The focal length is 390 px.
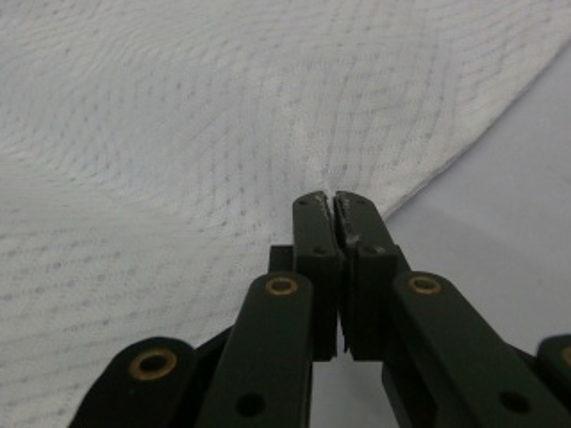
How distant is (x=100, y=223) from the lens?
14.2cm

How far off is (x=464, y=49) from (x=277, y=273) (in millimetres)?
124

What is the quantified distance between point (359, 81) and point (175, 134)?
0.07 m

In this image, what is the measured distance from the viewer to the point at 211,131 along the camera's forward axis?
138mm

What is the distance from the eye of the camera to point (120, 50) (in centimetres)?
17.4

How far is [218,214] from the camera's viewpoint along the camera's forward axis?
0.13 metres

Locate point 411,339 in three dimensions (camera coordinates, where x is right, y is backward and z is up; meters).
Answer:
(0.020, -0.062, -0.020)

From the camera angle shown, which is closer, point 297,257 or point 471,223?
point 297,257

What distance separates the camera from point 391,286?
70 mm

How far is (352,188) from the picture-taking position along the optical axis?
4.62 inches

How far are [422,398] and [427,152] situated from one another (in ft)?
0.26

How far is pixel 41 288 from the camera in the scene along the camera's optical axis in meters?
0.13

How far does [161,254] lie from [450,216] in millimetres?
94

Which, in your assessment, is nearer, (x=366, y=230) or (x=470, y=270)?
(x=366, y=230)

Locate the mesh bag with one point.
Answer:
(154,134)

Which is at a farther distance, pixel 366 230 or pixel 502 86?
pixel 502 86

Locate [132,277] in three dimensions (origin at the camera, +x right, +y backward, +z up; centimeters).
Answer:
(-4.7, -12.3, -2.0)

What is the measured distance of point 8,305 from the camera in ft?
0.40
